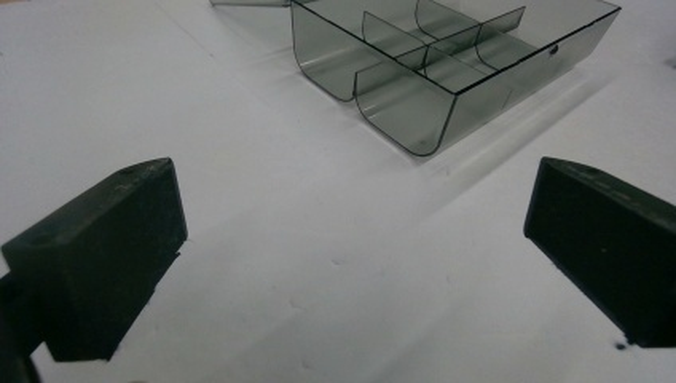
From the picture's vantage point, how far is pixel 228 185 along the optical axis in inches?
6.49

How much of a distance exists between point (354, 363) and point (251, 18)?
0.887 feet

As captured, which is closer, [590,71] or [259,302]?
[259,302]

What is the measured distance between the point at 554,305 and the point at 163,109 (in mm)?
218

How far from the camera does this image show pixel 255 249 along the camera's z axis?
144 mm

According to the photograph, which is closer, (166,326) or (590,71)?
(166,326)

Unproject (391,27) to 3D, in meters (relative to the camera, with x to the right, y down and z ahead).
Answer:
(0.036, -0.112, 0.235)

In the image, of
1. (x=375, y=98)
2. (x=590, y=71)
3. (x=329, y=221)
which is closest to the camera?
(x=329, y=221)

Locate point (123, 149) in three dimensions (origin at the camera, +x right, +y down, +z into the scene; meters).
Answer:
(-0.110, -0.022, 0.176)

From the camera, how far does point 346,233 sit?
0.152 m

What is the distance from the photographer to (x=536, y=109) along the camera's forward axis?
0.225m

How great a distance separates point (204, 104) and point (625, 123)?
265 millimetres

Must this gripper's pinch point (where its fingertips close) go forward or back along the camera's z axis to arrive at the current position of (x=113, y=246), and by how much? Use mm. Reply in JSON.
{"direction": "back", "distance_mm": 48}

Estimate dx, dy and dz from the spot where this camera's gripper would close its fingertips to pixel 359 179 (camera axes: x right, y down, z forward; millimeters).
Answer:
(6, -2, 66)

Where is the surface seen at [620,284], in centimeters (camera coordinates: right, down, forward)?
(5.2, 1.7, 6.3)

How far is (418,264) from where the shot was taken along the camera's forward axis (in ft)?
0.474

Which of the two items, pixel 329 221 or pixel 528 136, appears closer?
pixel 329 221

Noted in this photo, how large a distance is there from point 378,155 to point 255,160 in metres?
0.064

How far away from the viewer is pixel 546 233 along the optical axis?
0.079 m

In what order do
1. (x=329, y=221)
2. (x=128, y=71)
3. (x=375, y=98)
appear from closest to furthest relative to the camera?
1. (x=329, y=221)
2. (x=375, y=98)
3. (x=128, y=71)

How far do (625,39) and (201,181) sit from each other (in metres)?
0.375

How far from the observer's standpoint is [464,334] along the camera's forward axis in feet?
0.417

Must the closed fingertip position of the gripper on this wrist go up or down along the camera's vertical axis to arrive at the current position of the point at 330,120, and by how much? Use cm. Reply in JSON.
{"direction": "up", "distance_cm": 3.7}

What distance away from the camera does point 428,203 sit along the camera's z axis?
16.6 cm

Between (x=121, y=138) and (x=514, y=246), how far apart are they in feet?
0.660

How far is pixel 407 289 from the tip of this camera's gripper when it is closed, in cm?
5.7

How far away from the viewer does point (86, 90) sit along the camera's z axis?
0.205m
